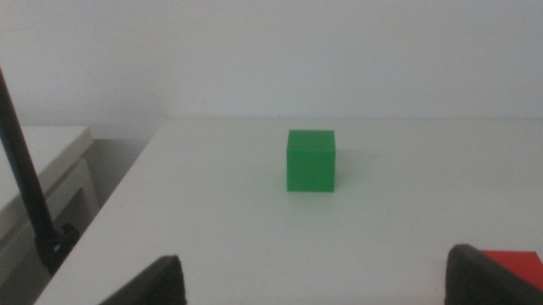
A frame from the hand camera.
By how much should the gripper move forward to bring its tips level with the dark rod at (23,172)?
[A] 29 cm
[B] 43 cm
[A]
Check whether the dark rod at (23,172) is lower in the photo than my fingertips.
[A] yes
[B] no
[B]
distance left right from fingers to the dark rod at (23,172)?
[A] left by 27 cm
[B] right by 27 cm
[A]
